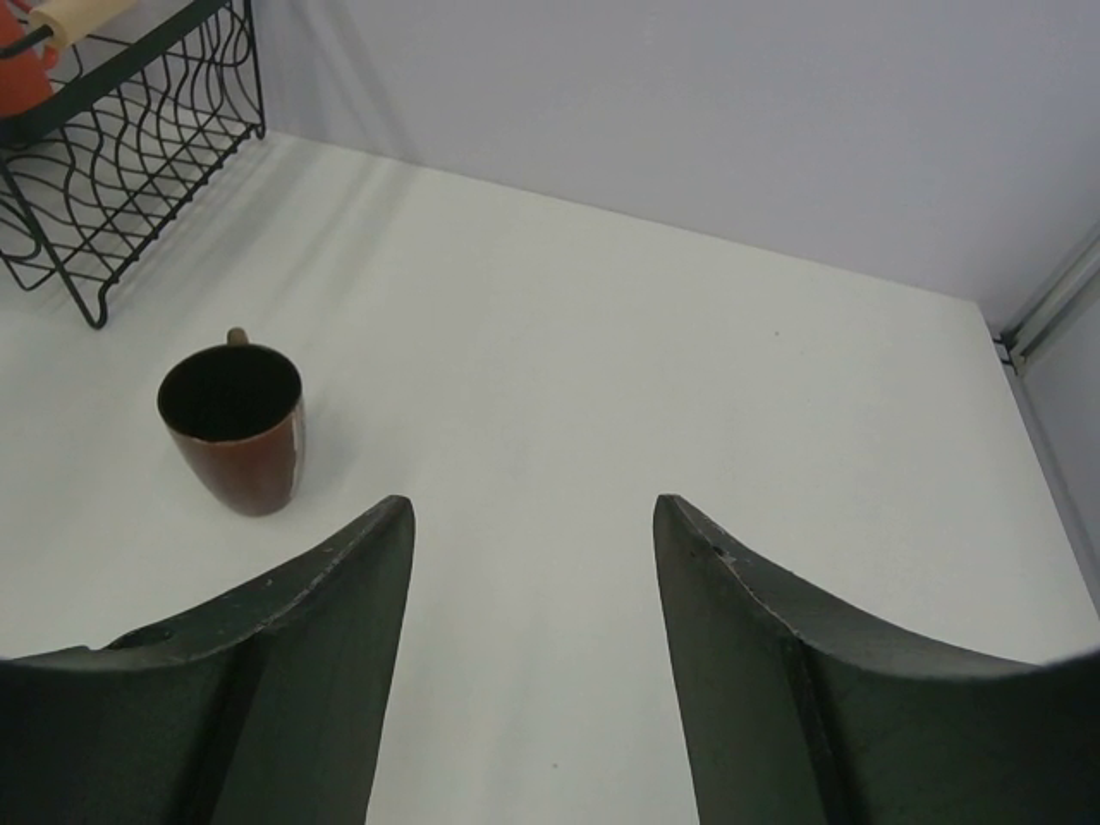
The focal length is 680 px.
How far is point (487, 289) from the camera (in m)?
0.540
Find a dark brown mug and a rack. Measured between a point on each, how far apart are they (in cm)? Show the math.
Dark brown mug: pixel (231, 408), depth ~ 36.7 cm
Rack: pixel (131, 155), depth ~ 57.9 cm
Gap across the image ~ 29.3 cm
Depth gap = 57.9 - 36.7 = 21.2 cm
Total distance = sqrt(gap across the image**2 + depth gap**2) = sqrt(29.3**2 + 21.2**2) = 36.2 cm
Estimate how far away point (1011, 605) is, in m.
0.418
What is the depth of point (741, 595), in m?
0.090
